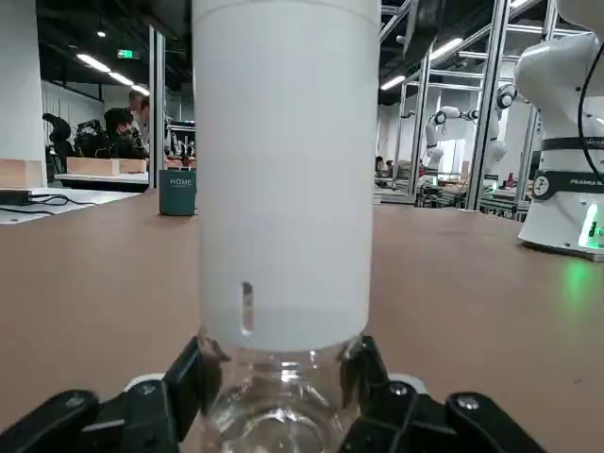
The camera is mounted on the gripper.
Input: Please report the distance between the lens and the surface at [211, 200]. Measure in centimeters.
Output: 10.6 cm.
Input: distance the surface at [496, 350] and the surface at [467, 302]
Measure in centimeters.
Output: 10.6 cm.
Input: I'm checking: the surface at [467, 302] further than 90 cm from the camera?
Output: No.
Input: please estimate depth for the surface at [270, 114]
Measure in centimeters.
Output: 9.4 cm.
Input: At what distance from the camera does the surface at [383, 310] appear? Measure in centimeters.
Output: 34.6 cm.
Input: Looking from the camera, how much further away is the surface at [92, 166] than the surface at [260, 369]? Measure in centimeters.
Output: 201.3 cm.
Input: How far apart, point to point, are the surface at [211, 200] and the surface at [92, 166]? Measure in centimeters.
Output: 238.0 cm.
